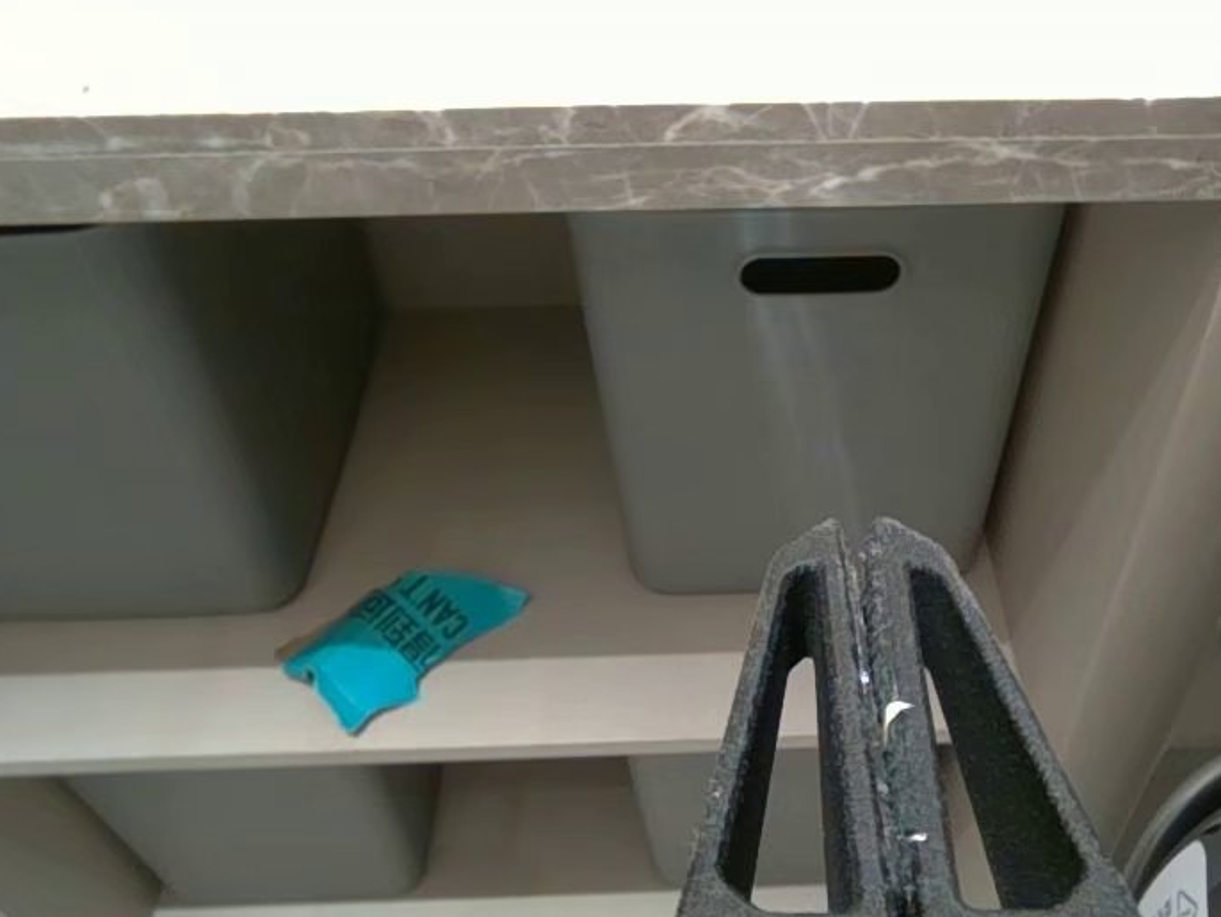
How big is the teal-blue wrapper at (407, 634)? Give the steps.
True span: about 12.3 cm
Edges: (324, 699), (479, 579)
Span in pixels = sqrt((479 - 324)^2 + (699 - 579)^2) = 196 px
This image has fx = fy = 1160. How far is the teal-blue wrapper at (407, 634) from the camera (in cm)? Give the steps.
Distance from the camera = focal length * true span / span in pixels = 1160 * 12.3 / 196 = 72.8 cm
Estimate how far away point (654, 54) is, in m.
0.377
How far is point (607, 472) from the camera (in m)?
0.850
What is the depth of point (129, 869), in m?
0.994
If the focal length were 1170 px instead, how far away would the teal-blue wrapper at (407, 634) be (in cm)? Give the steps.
Distance from the camera = focal length * true span / span in pixels = 1170 * 12.3 / 196 = 73.4 cm
